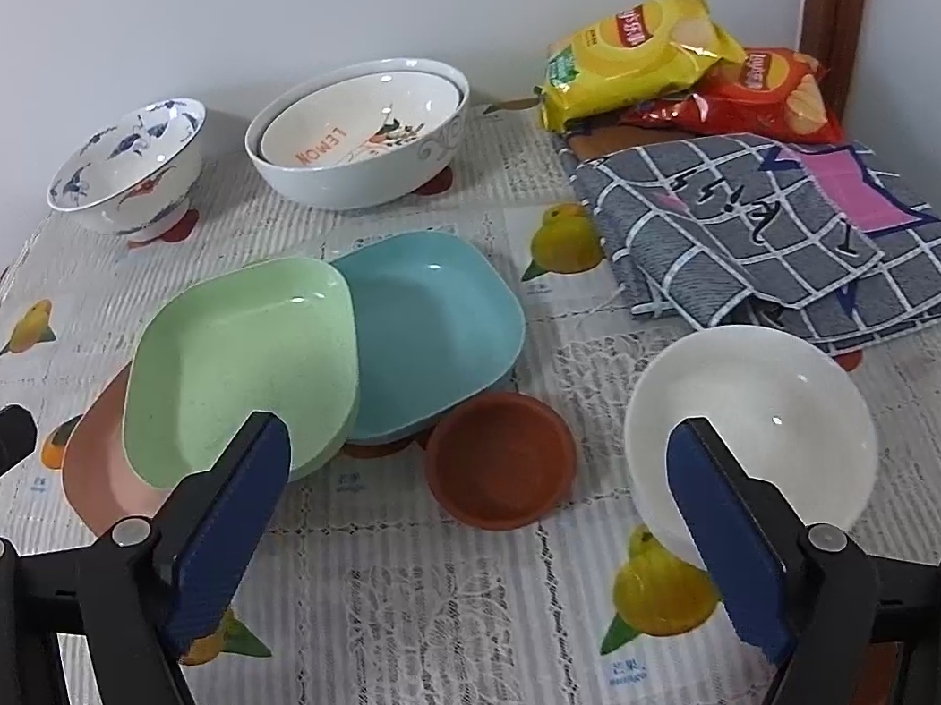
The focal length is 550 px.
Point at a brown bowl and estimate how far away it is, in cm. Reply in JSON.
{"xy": [499, 454], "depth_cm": 26.6}
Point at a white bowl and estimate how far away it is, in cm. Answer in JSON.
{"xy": [787, 410], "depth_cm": 23.9}
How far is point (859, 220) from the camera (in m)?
0.324
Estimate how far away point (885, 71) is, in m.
0.459
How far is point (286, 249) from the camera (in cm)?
41.9
